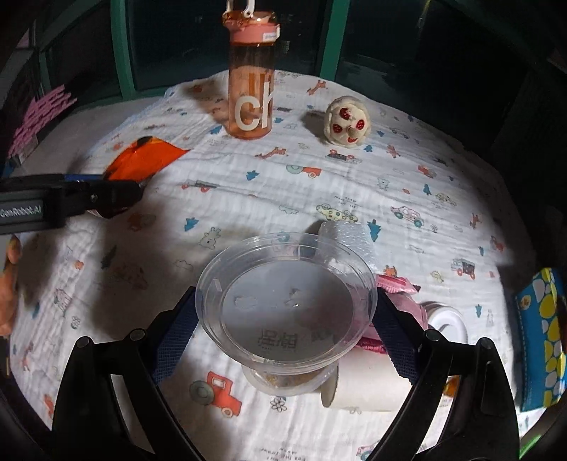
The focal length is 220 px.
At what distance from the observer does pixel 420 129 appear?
1.453 feet

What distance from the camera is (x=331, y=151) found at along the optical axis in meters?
0.334

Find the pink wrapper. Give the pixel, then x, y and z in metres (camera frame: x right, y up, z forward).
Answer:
(400, 298), at (0.084, -0.050, 0.138)

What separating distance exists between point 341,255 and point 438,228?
0.226m

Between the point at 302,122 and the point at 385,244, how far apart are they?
280 millimetres

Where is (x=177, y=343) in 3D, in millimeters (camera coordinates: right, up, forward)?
(-47, -50, 77)

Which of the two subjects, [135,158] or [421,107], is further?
[421,107]

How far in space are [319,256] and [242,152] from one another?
0.234 m

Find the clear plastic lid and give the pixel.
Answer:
(285,301)

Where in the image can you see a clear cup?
(287,382)

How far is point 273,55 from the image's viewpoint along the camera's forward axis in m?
0.238

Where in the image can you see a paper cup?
(369,386)

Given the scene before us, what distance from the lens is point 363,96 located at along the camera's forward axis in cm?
43.3

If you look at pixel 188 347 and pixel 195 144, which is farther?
pixel 195 144

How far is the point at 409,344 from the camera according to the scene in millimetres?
65

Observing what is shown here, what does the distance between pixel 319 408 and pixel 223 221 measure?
0.206m

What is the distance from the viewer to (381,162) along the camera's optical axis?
0.335 m

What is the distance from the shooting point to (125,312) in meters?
0.157

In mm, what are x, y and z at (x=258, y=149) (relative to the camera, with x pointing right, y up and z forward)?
(-41, 123, 319)

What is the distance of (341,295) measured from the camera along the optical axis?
118 millimetres

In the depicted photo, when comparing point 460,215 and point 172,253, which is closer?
point 172,253
